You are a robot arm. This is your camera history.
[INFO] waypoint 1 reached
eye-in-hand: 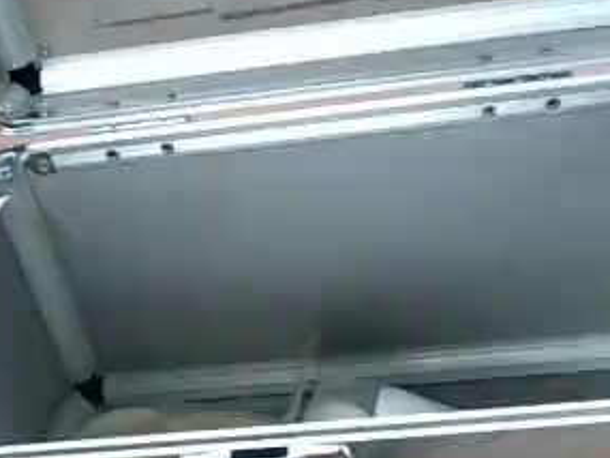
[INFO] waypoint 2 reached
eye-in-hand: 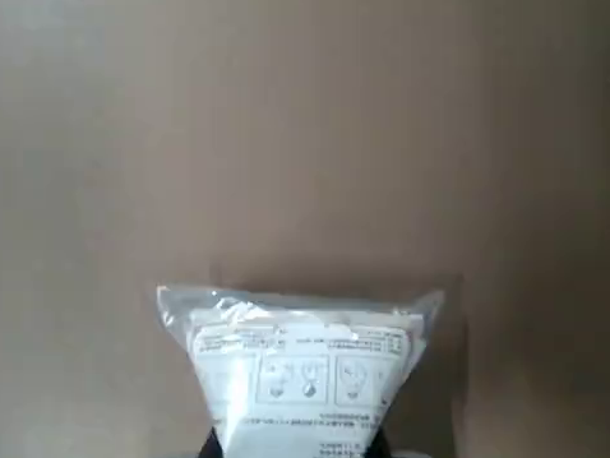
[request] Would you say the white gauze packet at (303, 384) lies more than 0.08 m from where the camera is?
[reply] yes
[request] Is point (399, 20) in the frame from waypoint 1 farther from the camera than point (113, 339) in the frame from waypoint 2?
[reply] yes
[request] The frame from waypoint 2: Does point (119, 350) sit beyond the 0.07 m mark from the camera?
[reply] yes
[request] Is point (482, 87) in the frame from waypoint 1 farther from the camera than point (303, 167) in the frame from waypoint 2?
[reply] yes
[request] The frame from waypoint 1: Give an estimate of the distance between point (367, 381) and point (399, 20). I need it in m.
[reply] 0.138 m
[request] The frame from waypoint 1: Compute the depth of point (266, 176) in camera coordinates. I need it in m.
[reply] 0.295 m
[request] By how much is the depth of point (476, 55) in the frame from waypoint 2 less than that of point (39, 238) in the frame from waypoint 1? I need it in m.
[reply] 0.145 m
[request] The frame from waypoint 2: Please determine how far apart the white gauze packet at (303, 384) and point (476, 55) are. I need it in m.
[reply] 0.122 m
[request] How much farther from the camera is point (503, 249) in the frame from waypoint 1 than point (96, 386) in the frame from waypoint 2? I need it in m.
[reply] 0.134 m
